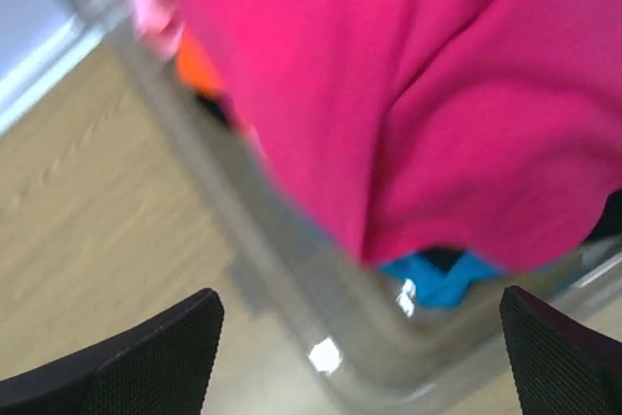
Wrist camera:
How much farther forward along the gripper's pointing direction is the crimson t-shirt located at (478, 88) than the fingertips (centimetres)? roughly 7.7 centimetres
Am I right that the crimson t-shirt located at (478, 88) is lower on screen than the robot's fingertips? no
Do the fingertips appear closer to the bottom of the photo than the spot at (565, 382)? no
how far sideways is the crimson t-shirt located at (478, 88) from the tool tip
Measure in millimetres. right by 42 millimetres
